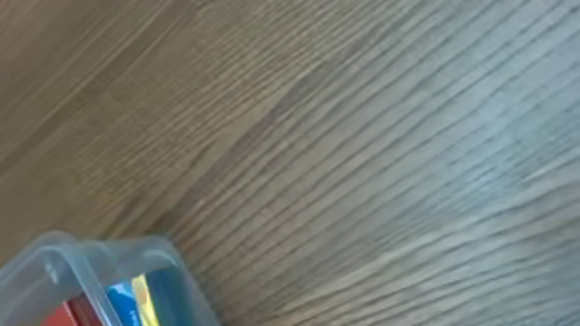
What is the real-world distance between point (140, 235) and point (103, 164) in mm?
60

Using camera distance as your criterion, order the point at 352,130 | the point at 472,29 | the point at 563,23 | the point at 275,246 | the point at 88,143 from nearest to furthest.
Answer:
the point at 563,23 < the point at 472,29 < the point at 352,130 < the point at 275,246 < the point at 88,143

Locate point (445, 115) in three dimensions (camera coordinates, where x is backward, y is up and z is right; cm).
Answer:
(-34.9, 2.7, 8.8)

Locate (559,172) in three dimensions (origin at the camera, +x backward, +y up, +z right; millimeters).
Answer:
(-322, -5, 143)

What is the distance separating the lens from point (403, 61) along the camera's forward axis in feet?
1.18

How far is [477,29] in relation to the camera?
33.9 centimetres

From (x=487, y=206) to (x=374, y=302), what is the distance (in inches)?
3.51

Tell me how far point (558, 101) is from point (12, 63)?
411 millimetres

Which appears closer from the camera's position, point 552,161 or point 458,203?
point 552,161

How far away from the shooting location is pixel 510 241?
1.098ft

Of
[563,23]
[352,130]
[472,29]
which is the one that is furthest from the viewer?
[352,130]

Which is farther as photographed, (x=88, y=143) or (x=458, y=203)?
(x=88, y=143)

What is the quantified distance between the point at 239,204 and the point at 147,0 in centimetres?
16.0

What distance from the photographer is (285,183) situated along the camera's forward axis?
396 millimetres

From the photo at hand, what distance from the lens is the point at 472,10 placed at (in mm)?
340

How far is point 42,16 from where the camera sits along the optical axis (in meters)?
0.49

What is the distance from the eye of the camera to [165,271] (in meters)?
0.42

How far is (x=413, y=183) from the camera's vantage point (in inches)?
14.11

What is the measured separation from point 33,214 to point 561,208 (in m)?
0.39

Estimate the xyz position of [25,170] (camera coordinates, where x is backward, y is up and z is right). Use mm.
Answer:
(-502, -6, -211)

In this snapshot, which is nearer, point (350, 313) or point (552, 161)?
point (552, 161)

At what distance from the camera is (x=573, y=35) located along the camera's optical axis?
1.041 feet

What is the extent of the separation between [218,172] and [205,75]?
6.6 cm
